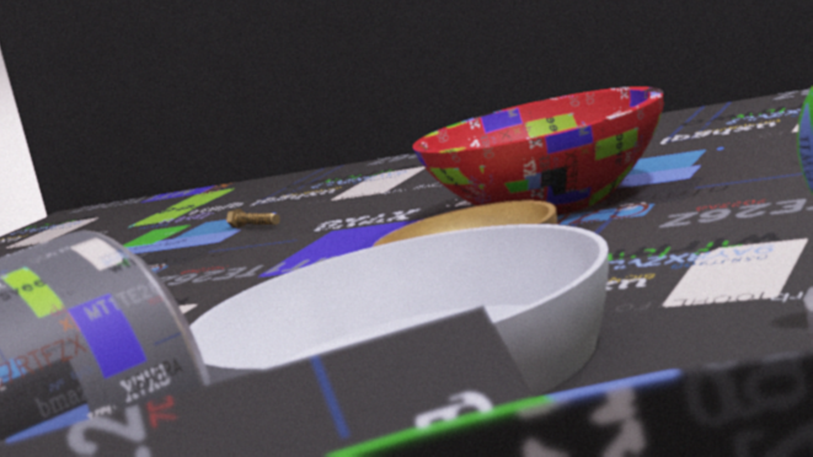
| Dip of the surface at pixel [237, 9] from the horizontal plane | 90° |
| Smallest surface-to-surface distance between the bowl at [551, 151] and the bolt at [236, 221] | 114 mm |
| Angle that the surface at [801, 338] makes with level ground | 0° |
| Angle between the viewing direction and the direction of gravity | 79° |
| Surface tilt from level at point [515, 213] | 78° |
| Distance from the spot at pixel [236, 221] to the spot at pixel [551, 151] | 236 mm |
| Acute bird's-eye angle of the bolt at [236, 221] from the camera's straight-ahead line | 38° |
